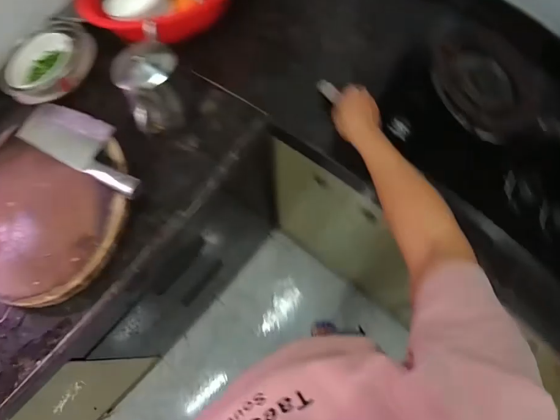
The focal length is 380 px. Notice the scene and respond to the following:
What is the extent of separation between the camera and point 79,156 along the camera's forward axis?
0.588m

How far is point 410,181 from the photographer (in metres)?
0.435

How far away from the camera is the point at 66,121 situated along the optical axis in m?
0.614

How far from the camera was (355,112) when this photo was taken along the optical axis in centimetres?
54.6

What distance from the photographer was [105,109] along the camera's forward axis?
67.4 centimetres

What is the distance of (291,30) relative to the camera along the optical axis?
0.750m

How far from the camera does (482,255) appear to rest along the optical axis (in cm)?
53.4

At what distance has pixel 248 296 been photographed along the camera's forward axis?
1.314 m

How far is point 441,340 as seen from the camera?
0.763 feet
